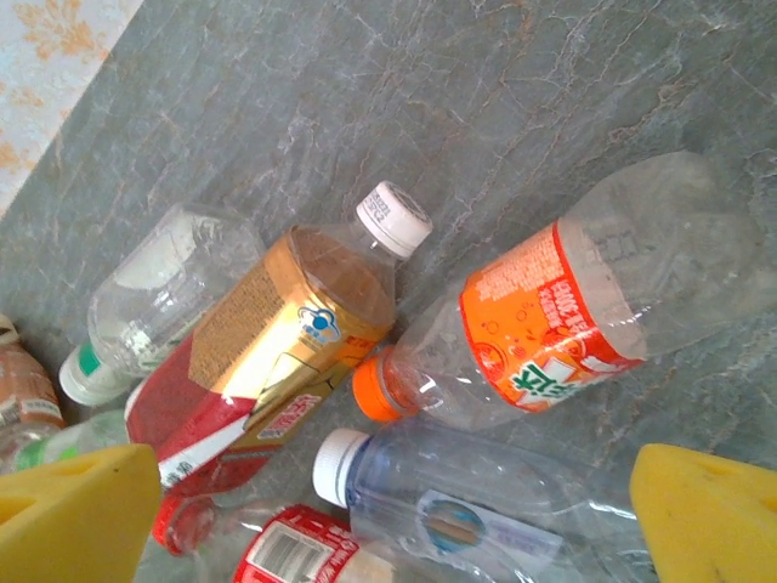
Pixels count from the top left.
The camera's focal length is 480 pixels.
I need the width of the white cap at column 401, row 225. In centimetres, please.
approximately 2.9cm
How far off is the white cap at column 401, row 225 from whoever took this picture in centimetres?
approximately 18.8cm
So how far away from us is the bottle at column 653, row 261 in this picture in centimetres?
approximately 13.0cm
